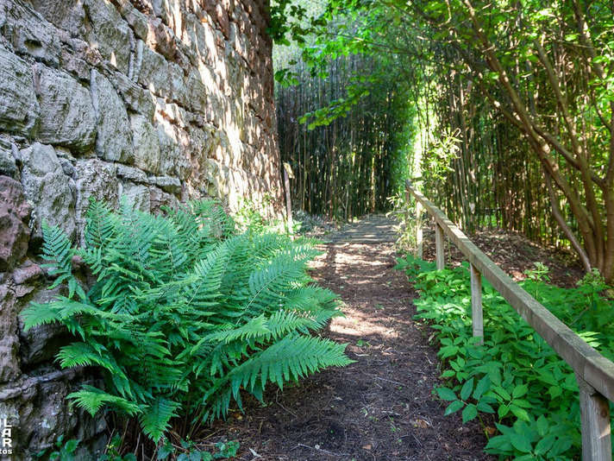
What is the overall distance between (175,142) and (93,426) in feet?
5.33

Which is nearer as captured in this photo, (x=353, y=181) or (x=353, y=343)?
(x=353, y=343)

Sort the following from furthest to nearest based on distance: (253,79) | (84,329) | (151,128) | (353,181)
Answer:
(353,181) → (253,79) → (151,128) → (84,329)

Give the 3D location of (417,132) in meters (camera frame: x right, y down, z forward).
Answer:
(2.62, -2.31, 9.89)

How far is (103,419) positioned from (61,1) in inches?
60.7

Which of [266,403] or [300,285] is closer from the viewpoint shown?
[266,403]

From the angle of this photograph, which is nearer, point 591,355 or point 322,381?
point 591,355

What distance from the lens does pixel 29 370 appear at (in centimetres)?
128

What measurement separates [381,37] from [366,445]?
5768mm

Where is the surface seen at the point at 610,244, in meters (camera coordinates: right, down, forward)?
(3.29, 0.15, 4.47)

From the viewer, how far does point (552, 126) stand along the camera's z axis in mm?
5333

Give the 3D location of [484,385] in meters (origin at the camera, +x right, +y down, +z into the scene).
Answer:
(0.71, 0.62, 1.68)

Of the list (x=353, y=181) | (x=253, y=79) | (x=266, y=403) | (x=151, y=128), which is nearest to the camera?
(x=266, y=403)

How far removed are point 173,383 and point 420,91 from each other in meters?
6.54

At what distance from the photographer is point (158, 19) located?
8.02 ft

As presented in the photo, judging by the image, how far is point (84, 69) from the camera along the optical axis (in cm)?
173

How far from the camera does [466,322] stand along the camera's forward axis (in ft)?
7.66

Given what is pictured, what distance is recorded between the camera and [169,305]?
1.39 meters

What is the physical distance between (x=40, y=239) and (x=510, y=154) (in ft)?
18.6

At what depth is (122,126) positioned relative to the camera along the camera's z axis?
77.3 inches

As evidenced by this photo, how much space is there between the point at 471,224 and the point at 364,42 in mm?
2525

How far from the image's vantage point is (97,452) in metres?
1.39

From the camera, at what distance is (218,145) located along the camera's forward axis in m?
3.28
